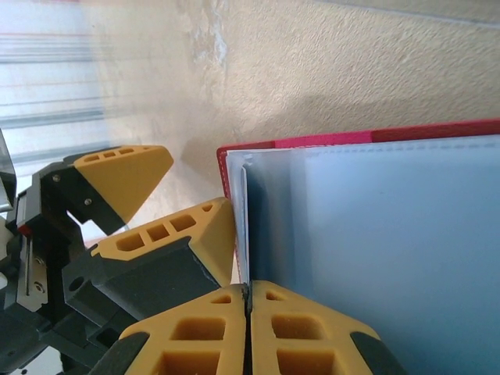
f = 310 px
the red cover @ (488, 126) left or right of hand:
right
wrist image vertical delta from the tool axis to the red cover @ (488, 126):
6 centimeters up
